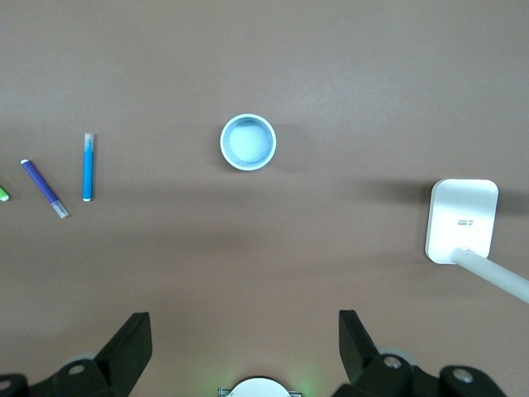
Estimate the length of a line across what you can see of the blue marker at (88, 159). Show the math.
Physical size ≈ 13.0 cm
Edges: (87, 201), (89, 134)
Apparent size = sqrt((89 - 87)^2 + (201 - 134)^2) = 67 px
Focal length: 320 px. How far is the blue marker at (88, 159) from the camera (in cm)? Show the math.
Distance = focal length * physical size / apparent size = 320 * 13.0 / 67 = 62.1 cm
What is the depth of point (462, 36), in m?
0.564
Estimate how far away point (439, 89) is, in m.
0.582
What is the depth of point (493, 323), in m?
0.666
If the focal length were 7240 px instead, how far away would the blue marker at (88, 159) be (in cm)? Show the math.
Distance = focal length * physical size / apparent size = 7240 * 13.0 / 67 = 1404.8 cm
